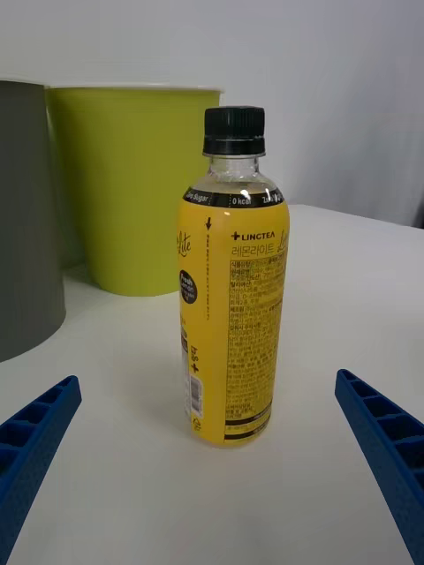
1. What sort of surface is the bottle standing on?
It is standing on a smooth white tabletop.
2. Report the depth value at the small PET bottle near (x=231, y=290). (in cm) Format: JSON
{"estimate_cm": 18.0}
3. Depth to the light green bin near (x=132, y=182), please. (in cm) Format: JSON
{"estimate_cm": 36.0}
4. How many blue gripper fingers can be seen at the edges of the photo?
Two
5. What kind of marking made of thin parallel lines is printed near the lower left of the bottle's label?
A barcode
